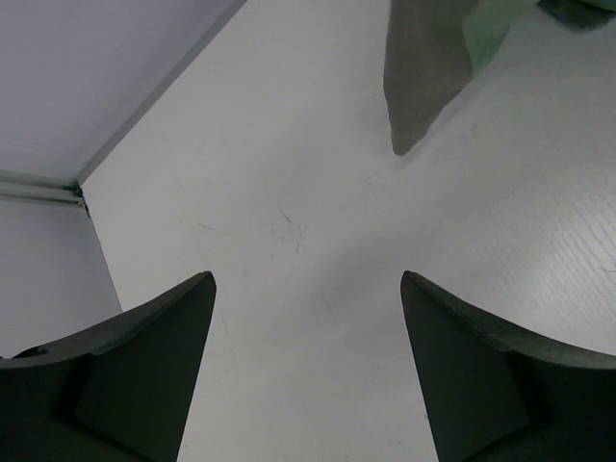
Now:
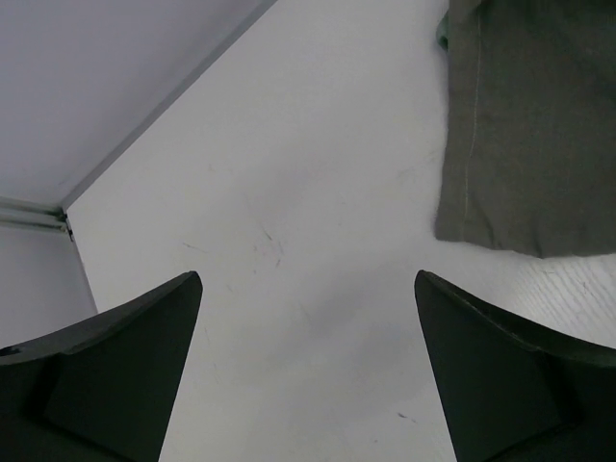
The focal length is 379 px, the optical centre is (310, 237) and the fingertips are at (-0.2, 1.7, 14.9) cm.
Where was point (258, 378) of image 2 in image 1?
[275, 367]
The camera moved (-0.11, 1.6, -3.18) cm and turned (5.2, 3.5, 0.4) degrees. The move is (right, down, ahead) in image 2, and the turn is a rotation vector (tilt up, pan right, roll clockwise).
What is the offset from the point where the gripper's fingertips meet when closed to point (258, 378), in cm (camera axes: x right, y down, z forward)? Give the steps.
Match in image 1: (275, 367)
Lens distortion: small
With the camera's turn undone = (275, 367) rotated by (-5.2, -3.5, -0.4) degrees = (251, 408)
Shift in y = 408 - 378 = 30 px
Pixels from centre = 408 - 237 = 171 px
Depth = (focal length * move down - pixels from centre * move ahead) / shift = (379 * 1.6 - 171 * (-3.18)) / 30 = (606.4 - (-543.78)) / 30 = 1150.18 / 30 = 38.3 cm
Right of the camera ≈ -5.3 cm
Down from the camera ≈ 14.4 cm
From the fingertips = (right, down, depth) - fingertips = (-5.3, 14.4, 38.3) - (-0.2, 1.7, 14.9) = (-5.1, 12.7, 23.4) cm
Between the fingers? no
